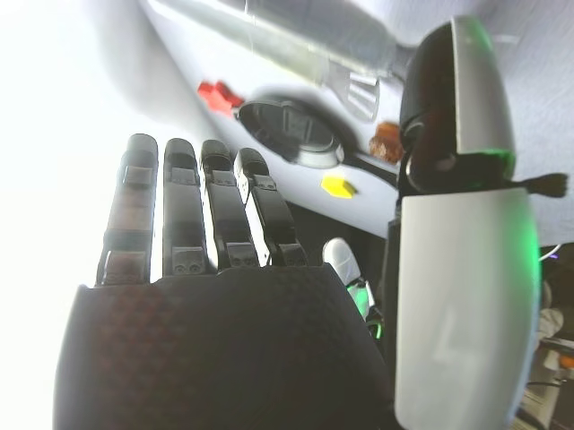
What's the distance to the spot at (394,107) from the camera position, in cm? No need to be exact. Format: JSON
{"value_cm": 29}
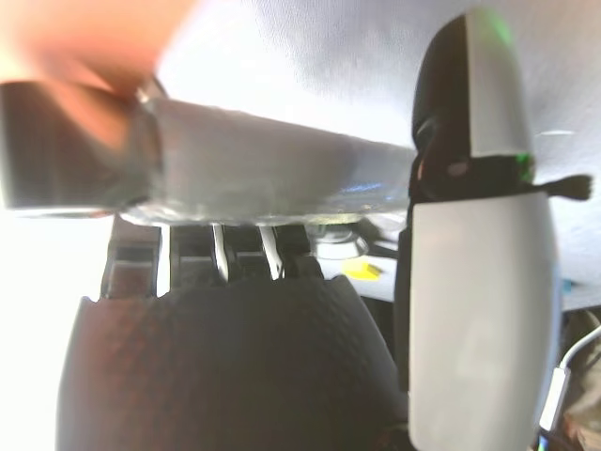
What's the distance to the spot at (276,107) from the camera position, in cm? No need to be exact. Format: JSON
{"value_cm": 20}
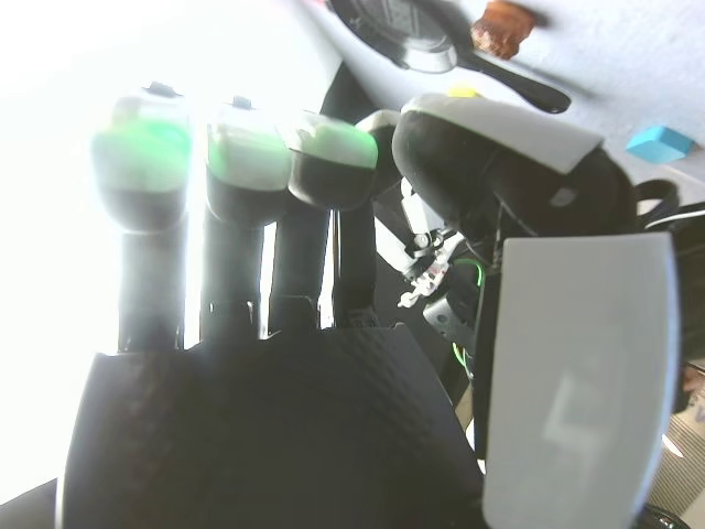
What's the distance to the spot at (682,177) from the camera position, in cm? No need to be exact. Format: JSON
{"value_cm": 40}
